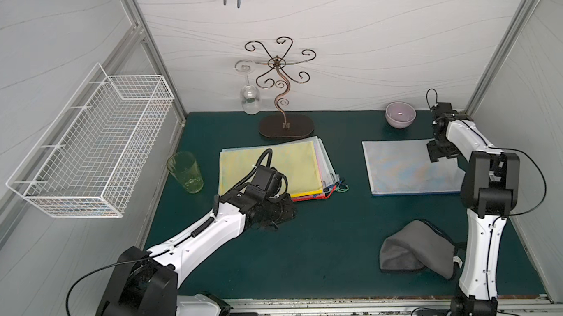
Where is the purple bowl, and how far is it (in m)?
(399, 115), 1.203 m
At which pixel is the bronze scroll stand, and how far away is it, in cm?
(274, 127), 117.3 cm
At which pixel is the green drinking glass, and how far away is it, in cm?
(183, 167), 96.1 cm
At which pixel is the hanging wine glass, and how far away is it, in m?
(250, 94), 0.970 m
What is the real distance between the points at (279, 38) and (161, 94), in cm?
42.4
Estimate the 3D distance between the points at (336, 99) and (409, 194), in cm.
46.5
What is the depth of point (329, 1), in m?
0.920
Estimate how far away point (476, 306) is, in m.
0.657
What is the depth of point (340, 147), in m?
1.130
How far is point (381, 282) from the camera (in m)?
0.831
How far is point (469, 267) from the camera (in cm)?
66.7
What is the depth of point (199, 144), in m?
1.143
